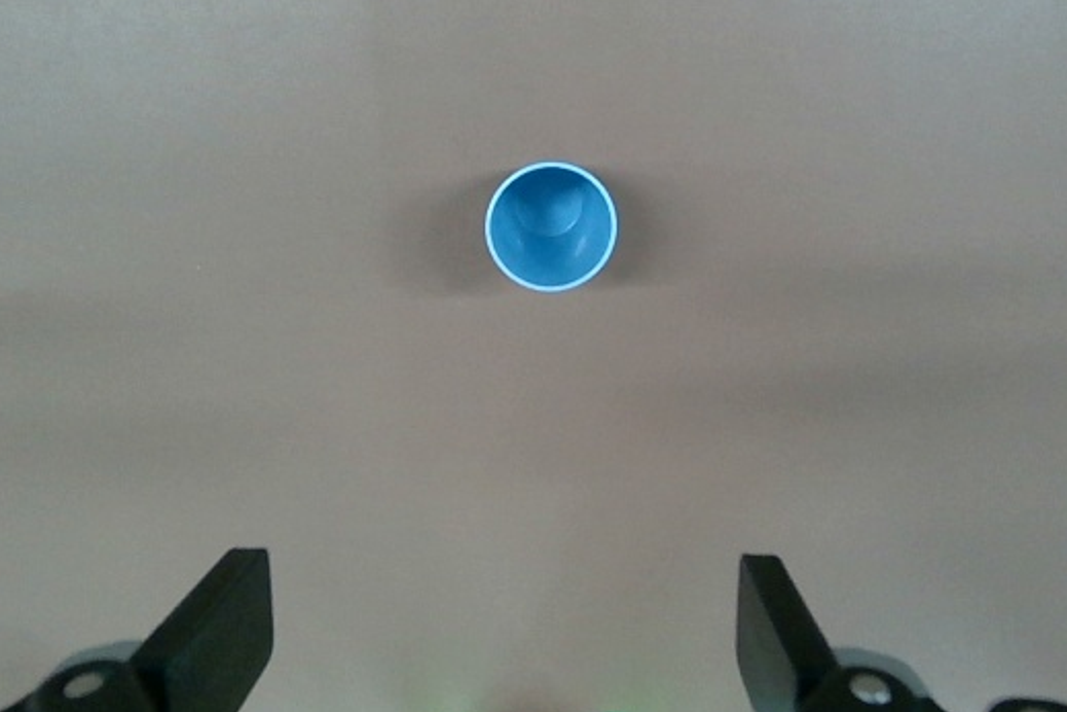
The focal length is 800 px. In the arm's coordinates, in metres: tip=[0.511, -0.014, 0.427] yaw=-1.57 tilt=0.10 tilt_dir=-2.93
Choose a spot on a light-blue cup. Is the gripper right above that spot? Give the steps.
Light-blue cup: at (552, 221)
Spot straight below the gripper: (530, 248)
Error right in the image ≈ 0.015 m
Error up in the image ≈ 0.013 m
Image right, in the arm's axes = (cos(yaw), sin(yaw)) = (cos(-1.57), sin(-1.57)) = (0.001, -1.000)
Image up, in the arm's axes = (-sin(yaw), cos(yaw)) = (1.000, 0.001)
Move = error right × image right + error up × image up = 0.015 × (0.001, -1.000) + 0.013 × (1.000, 0.001) = (0.013, -0.015) m
New position = tip + move = (0.511, -0.014) + (0.013, -0.015) = (0.524, -0.029) m
Length of the move = √(0.013² + (-0.015)²) = 0.01985 m
Lined up (within 0.02 m)? 0.01985 < 0.02, so yes
